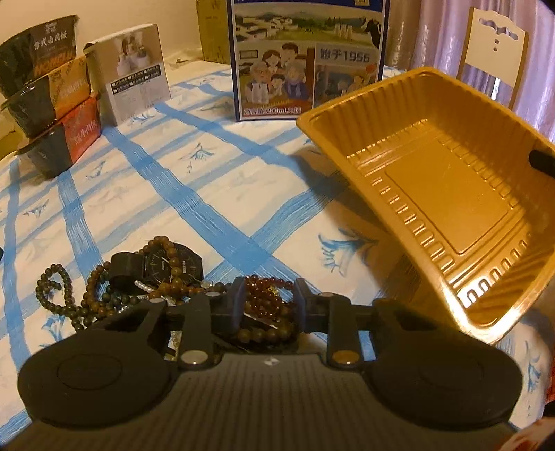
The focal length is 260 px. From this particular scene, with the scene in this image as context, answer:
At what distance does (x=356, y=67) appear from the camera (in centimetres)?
31.7

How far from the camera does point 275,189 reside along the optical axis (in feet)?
0.855

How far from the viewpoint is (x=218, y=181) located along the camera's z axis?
0.274 metres

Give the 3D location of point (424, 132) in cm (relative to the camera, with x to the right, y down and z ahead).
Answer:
(19.8, -11.2, 27.5)

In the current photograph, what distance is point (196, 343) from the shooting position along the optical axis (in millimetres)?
66

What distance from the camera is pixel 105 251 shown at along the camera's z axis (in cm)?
21.0

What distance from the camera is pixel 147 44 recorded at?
0.372m

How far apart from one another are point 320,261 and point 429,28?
1.663m

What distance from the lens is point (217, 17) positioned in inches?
24.29

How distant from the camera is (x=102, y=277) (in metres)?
0.186

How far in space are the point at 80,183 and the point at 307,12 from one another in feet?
1.282

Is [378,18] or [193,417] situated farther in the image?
[378,18]

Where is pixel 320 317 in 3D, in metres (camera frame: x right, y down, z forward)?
(0.019, 0.037, 0.093)

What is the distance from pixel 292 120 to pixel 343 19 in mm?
179

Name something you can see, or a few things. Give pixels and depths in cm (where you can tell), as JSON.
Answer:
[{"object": "red bead bracelet", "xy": [267, 291]}, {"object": "black watch", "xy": [170, 264], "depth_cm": 17.4}, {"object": "dark green bead string", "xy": [56, 288]}, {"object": "gold plastic tray", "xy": [434, 173], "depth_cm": 24.0}, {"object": "blue-checked tablecloth", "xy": [215, 194], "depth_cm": 25.9}]

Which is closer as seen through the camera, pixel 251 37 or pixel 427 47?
pixel 251 37

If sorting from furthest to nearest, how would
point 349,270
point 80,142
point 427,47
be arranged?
1. point 427,47
2. point 80,142
3. point 349,270

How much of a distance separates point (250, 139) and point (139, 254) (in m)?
0.216
